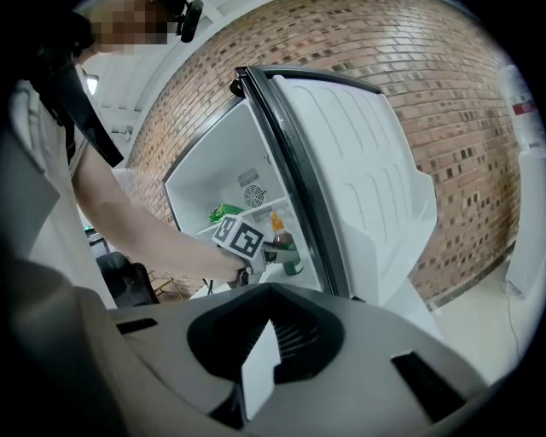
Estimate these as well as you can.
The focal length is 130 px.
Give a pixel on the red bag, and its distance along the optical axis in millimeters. This photo doesn't show any red bag.
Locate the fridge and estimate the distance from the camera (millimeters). (214, 163), 374 millimeters
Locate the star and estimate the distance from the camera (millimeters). This image doesn't seem to have a star in it.
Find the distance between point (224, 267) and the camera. About 231 millimeters
